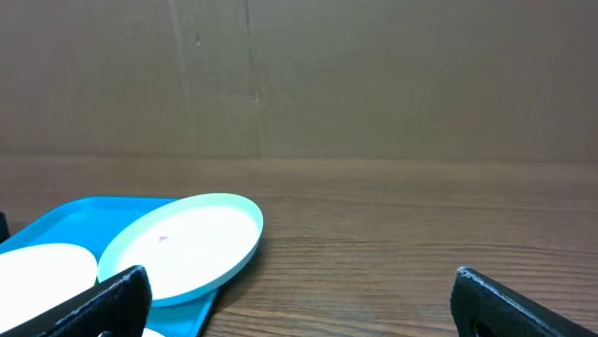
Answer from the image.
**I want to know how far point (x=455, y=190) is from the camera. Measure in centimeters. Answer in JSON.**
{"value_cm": 49.1}

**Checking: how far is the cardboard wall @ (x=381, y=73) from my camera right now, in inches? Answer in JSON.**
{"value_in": 21.8}

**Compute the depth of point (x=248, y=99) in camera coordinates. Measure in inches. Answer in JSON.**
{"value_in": 24.0}

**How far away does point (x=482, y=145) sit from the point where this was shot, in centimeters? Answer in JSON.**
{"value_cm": 57.5}

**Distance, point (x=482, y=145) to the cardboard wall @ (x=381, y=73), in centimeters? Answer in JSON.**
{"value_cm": 23.1}

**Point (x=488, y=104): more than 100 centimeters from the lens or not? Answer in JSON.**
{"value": false}

